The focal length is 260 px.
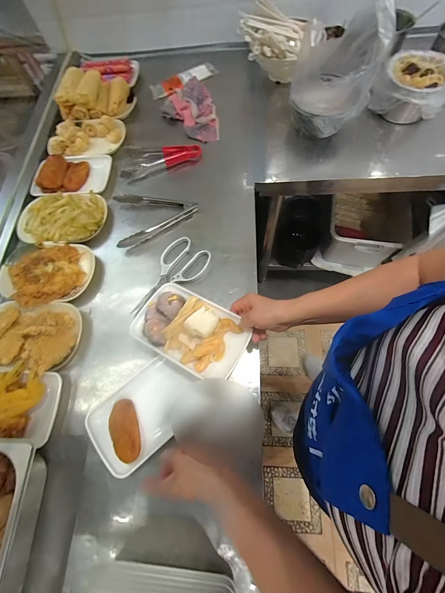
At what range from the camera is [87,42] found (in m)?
0.974

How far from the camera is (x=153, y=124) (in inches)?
32.35

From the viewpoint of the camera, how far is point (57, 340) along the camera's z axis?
1.773 ft

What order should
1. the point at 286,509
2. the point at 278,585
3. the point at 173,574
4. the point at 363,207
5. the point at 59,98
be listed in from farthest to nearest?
1. the point at 363,207
2. the point at 286,509
3. the point at 59,98
4. the point at 173,574
5. the point at 278,585

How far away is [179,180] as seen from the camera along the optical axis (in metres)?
0.756

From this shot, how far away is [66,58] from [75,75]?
0.324 metres

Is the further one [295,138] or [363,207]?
[363,207]

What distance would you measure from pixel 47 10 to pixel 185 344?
1225 millimetres

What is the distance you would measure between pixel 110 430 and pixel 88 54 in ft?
4.172

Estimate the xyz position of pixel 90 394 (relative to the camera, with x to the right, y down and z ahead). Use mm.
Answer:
(-252, 188, 503)

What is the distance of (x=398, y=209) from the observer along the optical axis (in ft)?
3.943

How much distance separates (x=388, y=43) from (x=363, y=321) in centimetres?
69.1

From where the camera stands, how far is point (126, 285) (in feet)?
1.954

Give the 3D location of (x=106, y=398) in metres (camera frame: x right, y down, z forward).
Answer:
(-0.219, 0.192, 0.496)

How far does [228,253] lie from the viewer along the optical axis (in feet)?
2.020

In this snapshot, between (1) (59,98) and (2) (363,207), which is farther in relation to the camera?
(2) (363,207)

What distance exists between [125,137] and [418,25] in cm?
104.8

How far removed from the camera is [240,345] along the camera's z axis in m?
0.467

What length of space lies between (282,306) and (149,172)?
1.826 feet

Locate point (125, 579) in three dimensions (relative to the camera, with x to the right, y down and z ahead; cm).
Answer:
(-13.8, 40.6, 37.6)

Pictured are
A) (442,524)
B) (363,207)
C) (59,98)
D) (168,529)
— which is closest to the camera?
(442,524)

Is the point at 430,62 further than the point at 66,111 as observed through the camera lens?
No

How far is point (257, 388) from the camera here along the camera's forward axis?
502mm
